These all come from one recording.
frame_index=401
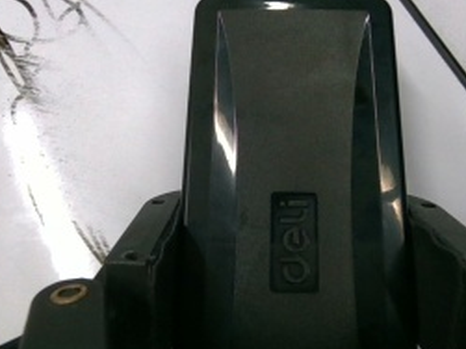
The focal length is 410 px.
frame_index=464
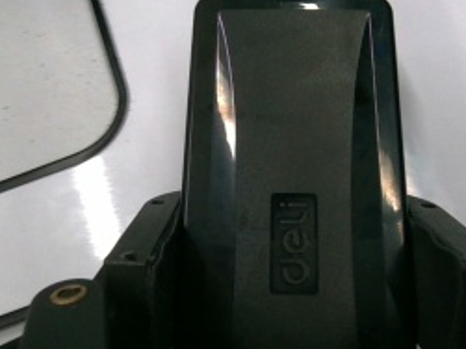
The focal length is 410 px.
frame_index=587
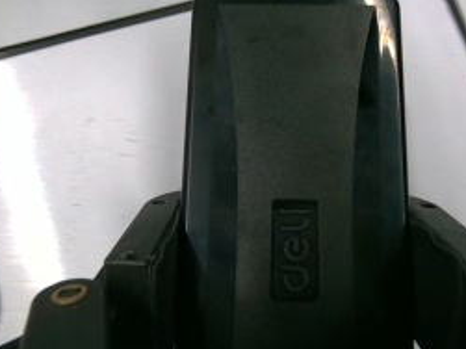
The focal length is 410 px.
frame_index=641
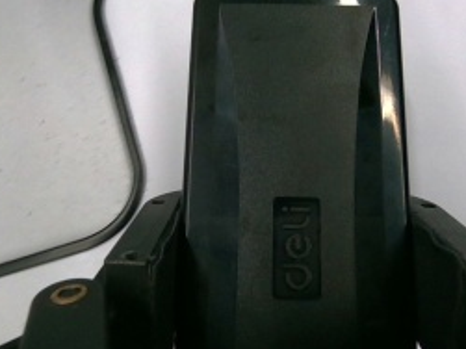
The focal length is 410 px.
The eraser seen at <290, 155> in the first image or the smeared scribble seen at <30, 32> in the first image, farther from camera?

smeared scribble

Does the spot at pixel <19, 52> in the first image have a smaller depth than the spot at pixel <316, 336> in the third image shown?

No

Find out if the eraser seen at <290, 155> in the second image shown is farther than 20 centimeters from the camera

No

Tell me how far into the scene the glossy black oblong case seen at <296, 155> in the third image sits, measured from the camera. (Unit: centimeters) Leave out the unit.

7.9

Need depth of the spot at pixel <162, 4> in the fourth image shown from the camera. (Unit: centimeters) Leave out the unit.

12.9

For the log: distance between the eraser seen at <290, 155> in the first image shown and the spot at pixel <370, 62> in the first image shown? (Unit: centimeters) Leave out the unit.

2.7

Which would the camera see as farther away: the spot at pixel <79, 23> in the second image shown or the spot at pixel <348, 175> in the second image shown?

spot at pixel <79, 23> in the second image shown

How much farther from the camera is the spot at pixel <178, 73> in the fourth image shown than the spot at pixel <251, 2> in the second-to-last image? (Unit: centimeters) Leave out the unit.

3.8

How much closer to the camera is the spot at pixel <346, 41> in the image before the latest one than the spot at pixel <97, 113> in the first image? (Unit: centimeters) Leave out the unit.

4.5

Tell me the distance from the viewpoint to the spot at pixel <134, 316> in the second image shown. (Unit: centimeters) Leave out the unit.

6.2

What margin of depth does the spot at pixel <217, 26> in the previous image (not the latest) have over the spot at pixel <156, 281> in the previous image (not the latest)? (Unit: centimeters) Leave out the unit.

2.3

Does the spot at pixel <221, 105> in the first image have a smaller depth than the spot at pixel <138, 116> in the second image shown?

Yes

